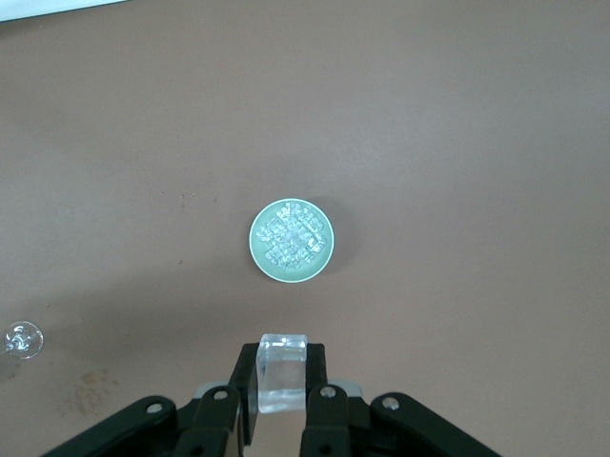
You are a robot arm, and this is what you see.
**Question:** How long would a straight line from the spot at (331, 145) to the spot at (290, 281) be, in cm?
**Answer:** 23.7

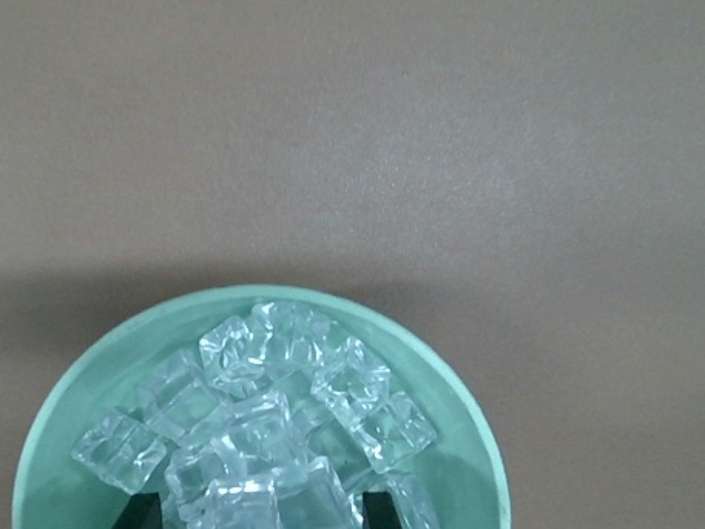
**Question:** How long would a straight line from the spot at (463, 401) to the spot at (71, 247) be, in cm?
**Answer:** 13.9

